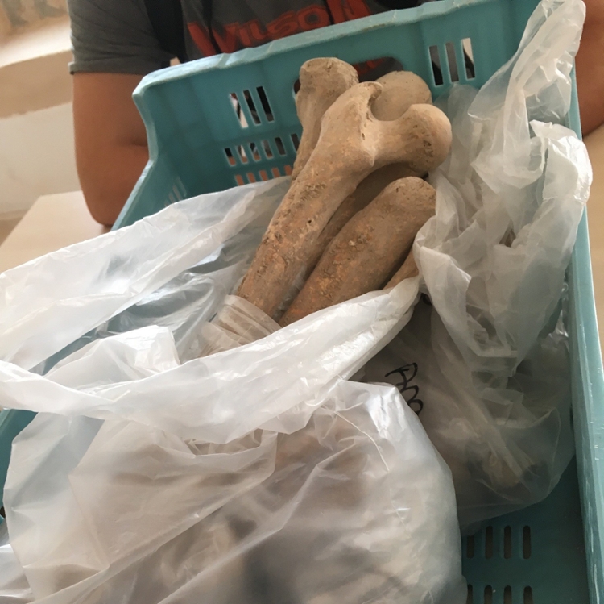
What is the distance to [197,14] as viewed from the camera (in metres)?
0.69

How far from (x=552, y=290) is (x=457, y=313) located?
0.06 m

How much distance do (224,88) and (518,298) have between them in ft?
1.15

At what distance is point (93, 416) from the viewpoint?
0.31 meters

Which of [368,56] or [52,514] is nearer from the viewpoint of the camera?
[52,514]

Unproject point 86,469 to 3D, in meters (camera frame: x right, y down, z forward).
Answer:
(-0.13, 0.10, 0.33)

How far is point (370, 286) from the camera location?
0.44 metres

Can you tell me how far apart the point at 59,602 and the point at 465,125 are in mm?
464

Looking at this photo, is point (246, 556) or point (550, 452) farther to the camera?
point (550, 452)

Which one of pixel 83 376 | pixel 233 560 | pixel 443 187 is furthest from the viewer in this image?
pixel 443 187

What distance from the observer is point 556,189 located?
373 mm

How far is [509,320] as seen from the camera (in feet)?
1.31

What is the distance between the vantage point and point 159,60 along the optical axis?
79cm

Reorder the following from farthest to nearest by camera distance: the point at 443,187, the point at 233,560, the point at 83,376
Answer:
1. the point at 443,187
2. the point at 83,376
3. the point at 233,560

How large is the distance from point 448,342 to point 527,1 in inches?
11.7

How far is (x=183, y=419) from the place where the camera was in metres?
0.32

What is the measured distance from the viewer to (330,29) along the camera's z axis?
513 mm

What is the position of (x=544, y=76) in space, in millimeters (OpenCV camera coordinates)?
(189, -176, 442)

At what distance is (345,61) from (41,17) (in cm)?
144

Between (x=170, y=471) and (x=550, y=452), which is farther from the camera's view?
(x=550, y=452)

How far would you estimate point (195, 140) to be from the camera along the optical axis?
61cm

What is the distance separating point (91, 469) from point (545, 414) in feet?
1.02

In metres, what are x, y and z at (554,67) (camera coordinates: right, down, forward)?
(0.20, -0.18, 0.44)
